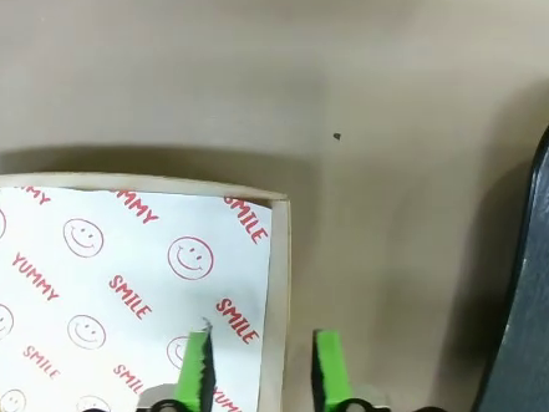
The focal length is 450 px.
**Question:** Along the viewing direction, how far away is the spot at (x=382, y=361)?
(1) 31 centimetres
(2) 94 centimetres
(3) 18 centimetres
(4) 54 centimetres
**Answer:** 3

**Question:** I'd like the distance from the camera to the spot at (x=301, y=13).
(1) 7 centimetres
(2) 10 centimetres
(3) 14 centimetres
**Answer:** 3

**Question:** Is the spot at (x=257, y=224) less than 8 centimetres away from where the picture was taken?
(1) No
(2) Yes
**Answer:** 1

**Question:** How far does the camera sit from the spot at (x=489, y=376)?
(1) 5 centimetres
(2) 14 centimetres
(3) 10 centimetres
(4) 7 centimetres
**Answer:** 2

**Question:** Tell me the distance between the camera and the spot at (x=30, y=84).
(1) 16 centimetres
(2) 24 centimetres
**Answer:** 1

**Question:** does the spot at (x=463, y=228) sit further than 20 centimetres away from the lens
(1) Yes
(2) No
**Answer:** 2

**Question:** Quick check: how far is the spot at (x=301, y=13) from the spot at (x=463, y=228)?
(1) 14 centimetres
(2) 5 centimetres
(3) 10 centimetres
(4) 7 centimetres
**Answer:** 3

